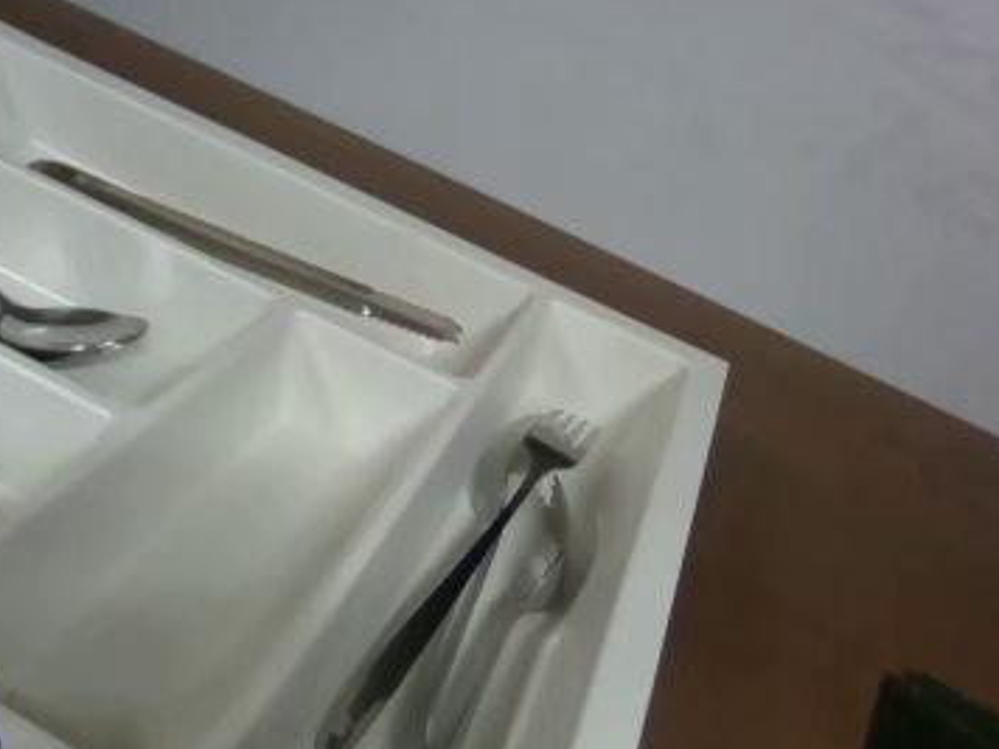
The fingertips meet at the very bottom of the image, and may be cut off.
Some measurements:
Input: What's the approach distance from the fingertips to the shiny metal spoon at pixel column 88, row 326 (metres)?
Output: ~0.267 metres
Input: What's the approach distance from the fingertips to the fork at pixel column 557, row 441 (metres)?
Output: ~0.274 metres
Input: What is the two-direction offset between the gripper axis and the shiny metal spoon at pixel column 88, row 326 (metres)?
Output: Left 0.135 metres, down 0.060 metres
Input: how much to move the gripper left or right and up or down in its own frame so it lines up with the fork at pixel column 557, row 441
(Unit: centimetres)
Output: Right 5.6 centimetres, down 11.5 centimetres
